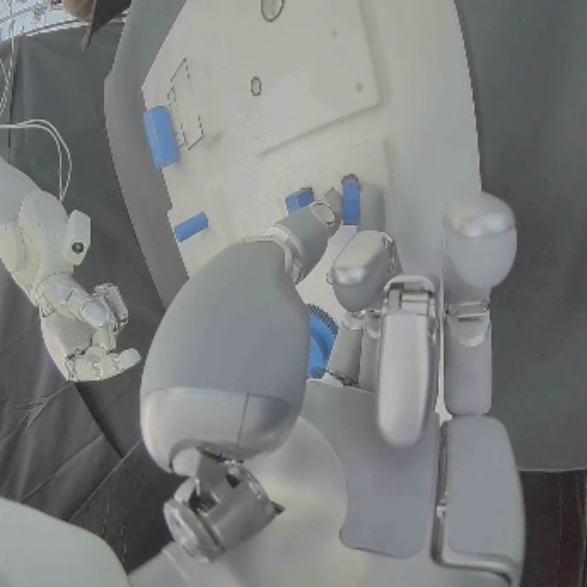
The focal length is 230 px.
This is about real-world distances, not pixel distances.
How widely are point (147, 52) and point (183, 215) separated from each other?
0.218 metres

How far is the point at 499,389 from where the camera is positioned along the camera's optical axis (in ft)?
0.453

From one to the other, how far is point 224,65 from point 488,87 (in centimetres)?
20.3

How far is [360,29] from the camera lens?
3.53 inches

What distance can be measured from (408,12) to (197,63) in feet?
0.626

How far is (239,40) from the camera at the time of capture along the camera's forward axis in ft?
0.451

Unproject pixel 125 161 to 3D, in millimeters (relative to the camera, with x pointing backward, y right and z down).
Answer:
(-444, -419, -238)

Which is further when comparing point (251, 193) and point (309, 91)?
point (251, 193)

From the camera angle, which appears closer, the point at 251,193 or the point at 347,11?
the point at 347,11

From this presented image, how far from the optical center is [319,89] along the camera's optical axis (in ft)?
0.396

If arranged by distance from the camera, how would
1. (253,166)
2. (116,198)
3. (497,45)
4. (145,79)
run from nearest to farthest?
(497,45), (253,166), (145,79), (116,198)

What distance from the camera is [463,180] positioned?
0.326 ft

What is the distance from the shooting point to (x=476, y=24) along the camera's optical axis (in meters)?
0.058

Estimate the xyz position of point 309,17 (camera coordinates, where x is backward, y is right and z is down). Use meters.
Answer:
(-0.101, 0.006, -0.136)

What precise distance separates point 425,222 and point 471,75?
0.246 ft

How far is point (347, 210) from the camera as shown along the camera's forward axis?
129mm

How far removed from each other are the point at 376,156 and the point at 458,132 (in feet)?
0.163

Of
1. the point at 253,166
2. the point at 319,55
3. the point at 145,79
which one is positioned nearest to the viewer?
the point at 319,55

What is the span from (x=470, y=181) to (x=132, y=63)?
51.4 cm

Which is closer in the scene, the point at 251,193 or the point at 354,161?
the point at 354,161

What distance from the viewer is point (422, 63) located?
8.4 centimetres

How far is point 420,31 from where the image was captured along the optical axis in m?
0.076

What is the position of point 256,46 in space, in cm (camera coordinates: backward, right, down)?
(-13.2, -3.2, -14.6)
